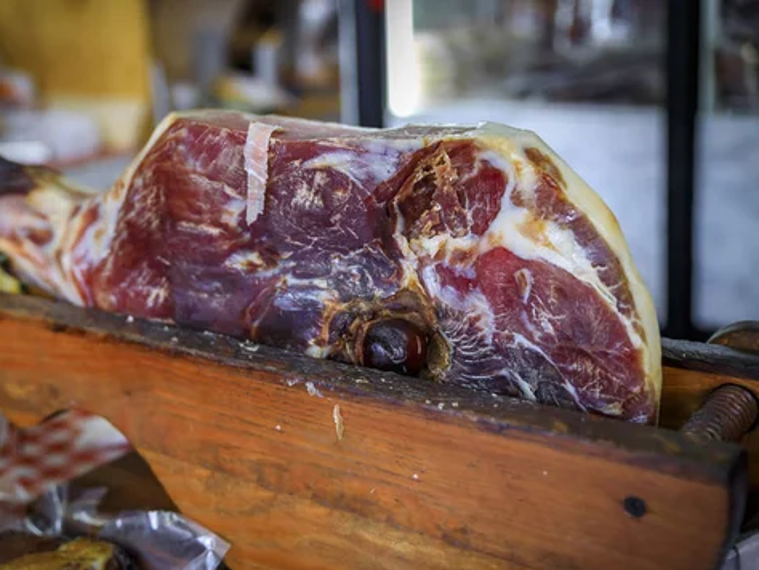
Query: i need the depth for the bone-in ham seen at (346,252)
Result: 953 mm
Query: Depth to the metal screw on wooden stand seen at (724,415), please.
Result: 855 mm
